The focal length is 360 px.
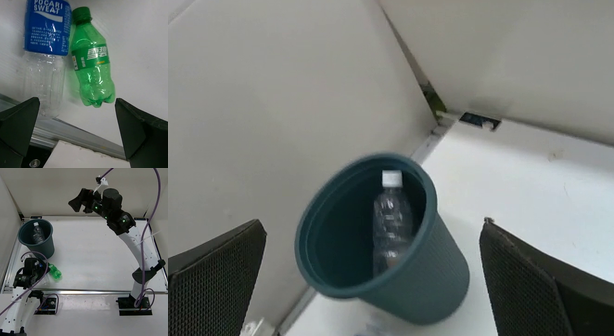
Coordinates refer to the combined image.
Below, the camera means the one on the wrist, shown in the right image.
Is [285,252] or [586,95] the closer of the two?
[586,95]

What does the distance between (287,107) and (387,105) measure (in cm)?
25.3

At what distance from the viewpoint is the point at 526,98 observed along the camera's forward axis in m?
0.722

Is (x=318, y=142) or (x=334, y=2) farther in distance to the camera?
(x=318, y=142)

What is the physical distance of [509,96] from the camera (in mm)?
753

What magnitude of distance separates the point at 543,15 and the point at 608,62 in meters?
0.118

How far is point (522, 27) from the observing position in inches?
23.04

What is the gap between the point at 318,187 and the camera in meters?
0.810

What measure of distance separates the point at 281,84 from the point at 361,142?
0.237m

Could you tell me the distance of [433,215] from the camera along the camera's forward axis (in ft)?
1.511

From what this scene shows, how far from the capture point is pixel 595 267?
1.818ft

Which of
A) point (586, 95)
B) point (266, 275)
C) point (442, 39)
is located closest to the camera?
point (586, 95)

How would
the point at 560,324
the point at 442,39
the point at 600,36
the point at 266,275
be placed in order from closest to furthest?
the point at 560,324
the point at 600,36
the point at 442,39
the point at 266,275

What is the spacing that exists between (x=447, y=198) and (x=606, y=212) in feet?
0.973

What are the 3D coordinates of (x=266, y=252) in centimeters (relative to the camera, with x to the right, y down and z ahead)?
(-27.2, 18.3, 77.3)

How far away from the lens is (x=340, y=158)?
0.822m

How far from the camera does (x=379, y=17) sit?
77.3cm

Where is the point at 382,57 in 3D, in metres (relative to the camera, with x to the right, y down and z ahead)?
(-0.019, -0.242, 0.811)

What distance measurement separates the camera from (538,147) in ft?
2.416

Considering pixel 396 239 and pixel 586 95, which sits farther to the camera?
pixel 586 95

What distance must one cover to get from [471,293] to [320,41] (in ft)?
1.777

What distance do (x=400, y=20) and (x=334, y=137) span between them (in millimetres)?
279

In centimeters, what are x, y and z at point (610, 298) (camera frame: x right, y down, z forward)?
(4.5, 2.7, 7.3)
